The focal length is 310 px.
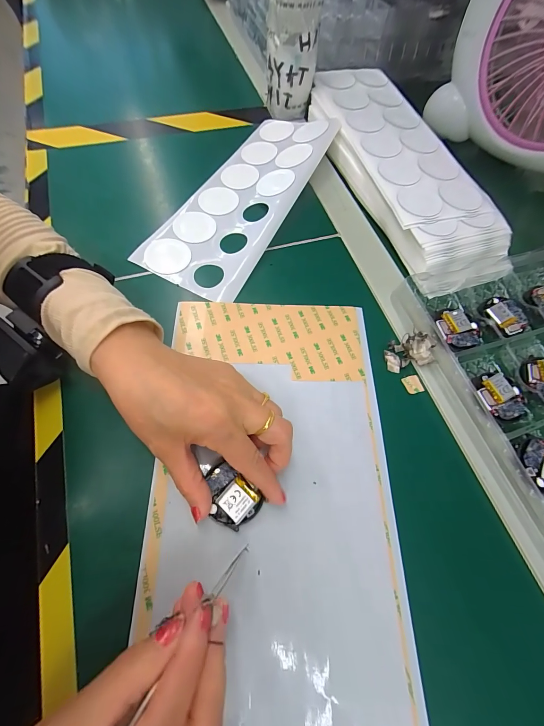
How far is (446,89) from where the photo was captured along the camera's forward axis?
1.339 ft

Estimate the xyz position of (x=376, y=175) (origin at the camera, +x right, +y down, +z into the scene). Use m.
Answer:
(0.110, -0.198, 0.327)

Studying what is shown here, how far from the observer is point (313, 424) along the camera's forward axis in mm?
240

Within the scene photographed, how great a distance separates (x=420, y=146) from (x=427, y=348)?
0.807 ft

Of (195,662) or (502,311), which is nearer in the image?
(195,662)

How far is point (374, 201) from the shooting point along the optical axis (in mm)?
336

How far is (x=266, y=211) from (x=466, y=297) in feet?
0.720

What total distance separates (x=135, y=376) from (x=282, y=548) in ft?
0.482

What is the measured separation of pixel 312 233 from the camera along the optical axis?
331 mm

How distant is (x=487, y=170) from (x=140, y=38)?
2.803 ft

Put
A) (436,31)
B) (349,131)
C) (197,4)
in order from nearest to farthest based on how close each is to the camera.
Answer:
(349,131) → (436,31) → (197,4)

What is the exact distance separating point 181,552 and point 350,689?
12.4 centimetres

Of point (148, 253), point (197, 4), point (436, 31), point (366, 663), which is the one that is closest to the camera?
point (366, 663)

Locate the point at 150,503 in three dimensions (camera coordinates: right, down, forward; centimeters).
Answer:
(-8.3, 9.5, 21.1)

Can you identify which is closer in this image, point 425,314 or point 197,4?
point 425,314

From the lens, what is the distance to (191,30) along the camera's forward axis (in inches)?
24.69

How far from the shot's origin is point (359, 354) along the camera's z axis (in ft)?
0.886

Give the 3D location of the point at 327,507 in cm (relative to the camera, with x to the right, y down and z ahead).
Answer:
(3.9, 10.2, 21.8)

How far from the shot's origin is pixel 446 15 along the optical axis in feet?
1.366

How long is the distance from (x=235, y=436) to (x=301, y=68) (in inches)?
16.84

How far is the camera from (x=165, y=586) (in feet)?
0.638

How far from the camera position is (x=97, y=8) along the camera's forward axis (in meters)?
0.691

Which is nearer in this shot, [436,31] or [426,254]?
[426,254]
